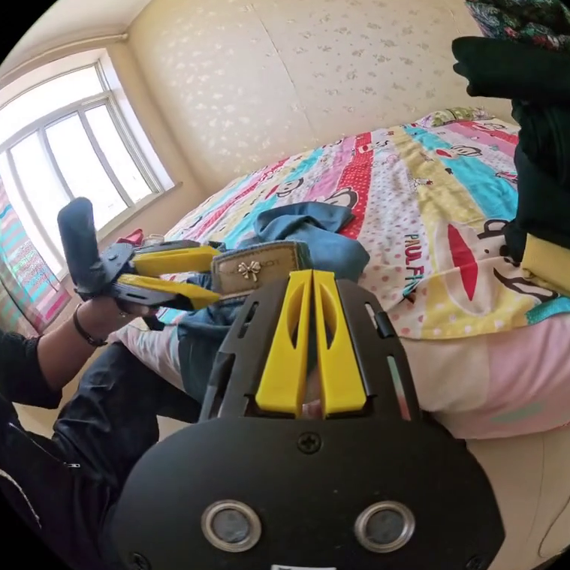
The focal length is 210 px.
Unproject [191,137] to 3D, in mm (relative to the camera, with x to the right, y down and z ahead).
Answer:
(-1040, -1552, 1823)

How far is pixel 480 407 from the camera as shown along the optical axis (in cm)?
11.9

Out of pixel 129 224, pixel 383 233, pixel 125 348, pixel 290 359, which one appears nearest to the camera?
pixel 290 359

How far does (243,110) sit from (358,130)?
103.1 centimetres

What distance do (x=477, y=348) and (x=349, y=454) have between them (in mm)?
188

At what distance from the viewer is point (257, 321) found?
0.087 m

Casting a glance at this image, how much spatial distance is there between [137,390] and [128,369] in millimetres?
67

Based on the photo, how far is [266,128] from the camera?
5.146 feet

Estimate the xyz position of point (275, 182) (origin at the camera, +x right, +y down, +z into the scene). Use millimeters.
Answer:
(-64, -567, 1088)

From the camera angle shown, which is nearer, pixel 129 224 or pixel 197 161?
pixel 129 224

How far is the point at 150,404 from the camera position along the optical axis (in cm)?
52.1

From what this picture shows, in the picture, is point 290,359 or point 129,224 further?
point 129,224

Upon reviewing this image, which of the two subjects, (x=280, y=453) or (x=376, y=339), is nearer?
(x=280, y=453)

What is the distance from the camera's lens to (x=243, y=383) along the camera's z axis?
0.066 meters

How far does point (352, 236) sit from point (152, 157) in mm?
2420

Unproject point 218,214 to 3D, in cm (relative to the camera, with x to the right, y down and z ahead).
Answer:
(-34.7, -36.0, 103.3)

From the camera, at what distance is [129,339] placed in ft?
1.746

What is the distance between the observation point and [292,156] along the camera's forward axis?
1.654 meters

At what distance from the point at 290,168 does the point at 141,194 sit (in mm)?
1719

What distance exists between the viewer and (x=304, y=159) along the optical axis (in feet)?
4.365

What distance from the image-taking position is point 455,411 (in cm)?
13.5

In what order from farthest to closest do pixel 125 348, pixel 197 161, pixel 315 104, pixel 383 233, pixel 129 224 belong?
pixel 197 161, pixel 129 224, pixel 315 104, pixel 125 348, pixel 383 233

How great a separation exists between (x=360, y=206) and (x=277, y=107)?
1.628 meters
